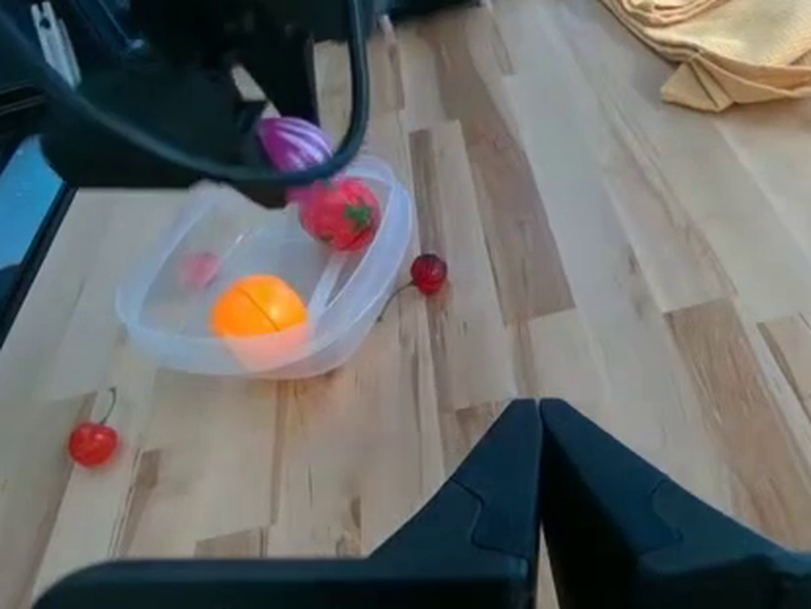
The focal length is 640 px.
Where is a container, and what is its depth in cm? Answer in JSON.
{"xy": [228, 228], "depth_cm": 47.5}
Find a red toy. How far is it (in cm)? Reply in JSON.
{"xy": [93, 439], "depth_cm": 36.2}
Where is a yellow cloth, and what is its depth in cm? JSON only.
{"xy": [760, 10], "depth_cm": 51.7}
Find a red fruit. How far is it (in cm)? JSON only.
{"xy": [338, 207], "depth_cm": 41.5}
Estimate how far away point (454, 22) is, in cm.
65.3
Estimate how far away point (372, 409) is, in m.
0.35
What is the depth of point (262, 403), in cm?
37.2
